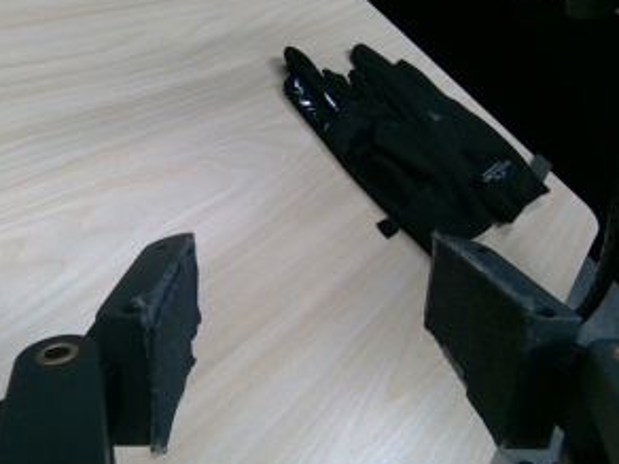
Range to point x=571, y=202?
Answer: around 19.2 in
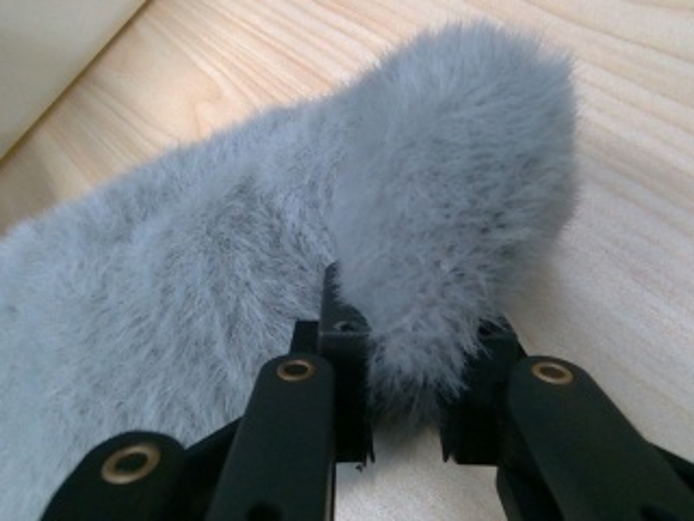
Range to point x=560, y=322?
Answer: around 5.1 in
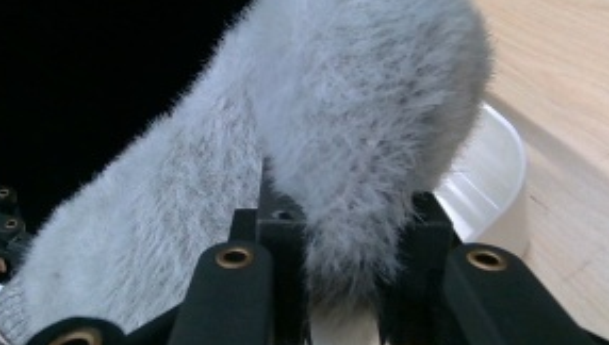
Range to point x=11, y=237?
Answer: around 8.1 in
